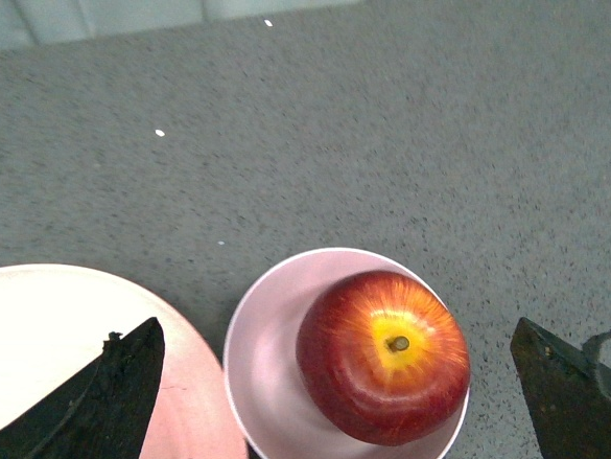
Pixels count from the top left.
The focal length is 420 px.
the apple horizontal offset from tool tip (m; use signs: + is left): -0.027
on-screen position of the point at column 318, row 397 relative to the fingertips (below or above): below
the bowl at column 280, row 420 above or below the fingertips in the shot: below
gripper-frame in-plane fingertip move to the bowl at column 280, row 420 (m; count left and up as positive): [0.018, -0.118]
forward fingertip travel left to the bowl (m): 0.068
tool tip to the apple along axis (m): 0.055
